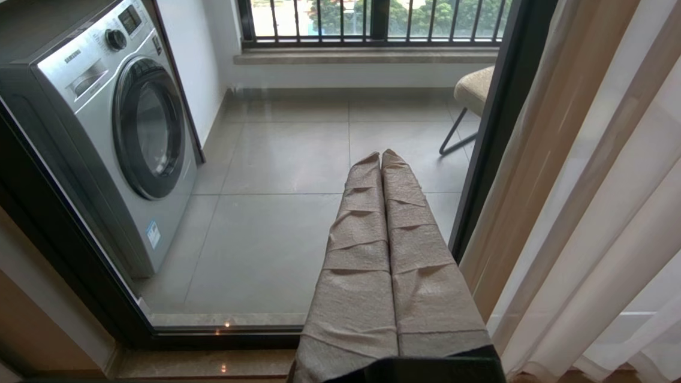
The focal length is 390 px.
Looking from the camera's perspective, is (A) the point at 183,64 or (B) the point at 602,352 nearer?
(B) the point at 602,352

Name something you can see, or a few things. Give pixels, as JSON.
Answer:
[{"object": "sheer drape", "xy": [622, 206]}]

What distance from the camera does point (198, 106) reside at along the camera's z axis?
1825 mm

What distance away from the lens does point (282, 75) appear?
2.194m

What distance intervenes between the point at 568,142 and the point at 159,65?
1.325 meters

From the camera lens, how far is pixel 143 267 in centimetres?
135.7

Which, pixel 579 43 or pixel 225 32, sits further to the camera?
pixel 225 32

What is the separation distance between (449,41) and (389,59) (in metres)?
0.378

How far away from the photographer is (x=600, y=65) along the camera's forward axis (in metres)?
0.421

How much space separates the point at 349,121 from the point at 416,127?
37.1 cm

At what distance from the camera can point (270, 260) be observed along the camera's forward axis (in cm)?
148.9

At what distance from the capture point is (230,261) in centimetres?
149.0

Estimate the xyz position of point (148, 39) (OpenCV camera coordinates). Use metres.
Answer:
(-0.654, -0.516, 1.307)

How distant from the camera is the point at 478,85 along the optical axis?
164.6 cm

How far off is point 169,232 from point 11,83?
0.725 m

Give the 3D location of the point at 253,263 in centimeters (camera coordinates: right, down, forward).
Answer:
(-33.2, 27.8, 148.1)

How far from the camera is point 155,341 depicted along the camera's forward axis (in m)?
1.193
